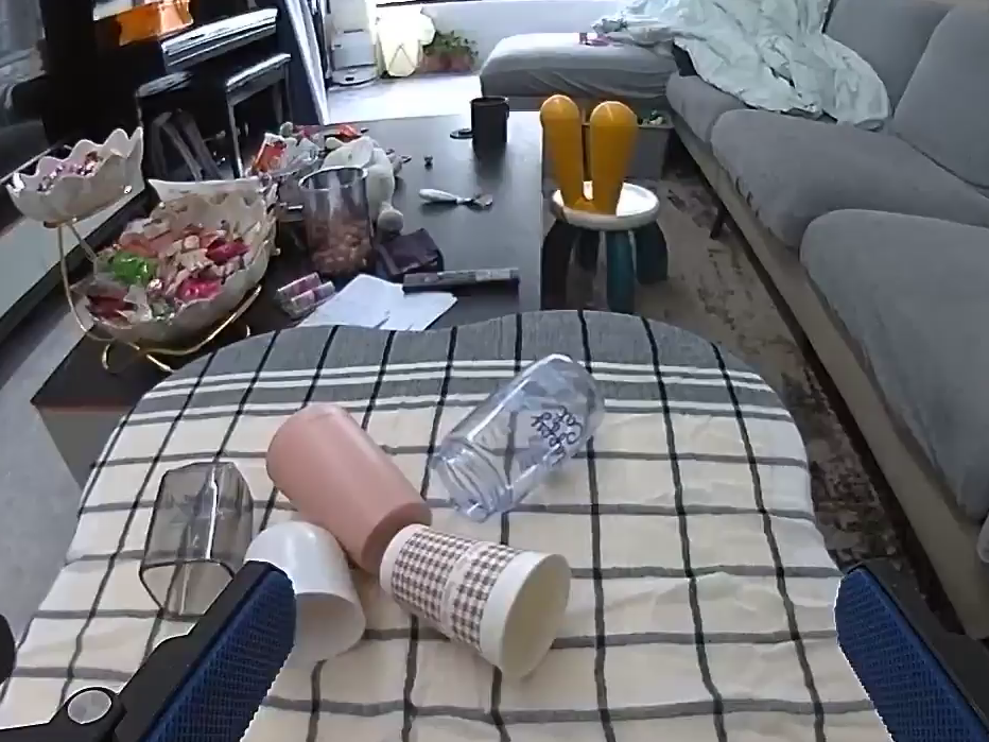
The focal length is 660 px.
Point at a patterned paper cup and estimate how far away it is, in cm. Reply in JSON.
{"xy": [500, 601], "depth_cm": 30.9}
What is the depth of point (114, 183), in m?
0.600
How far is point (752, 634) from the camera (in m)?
0.357
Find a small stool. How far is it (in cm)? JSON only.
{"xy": [636, 251], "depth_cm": 162.0}
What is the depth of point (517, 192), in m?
1.167
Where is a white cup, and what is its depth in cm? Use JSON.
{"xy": [329, 605], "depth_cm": 31.9}
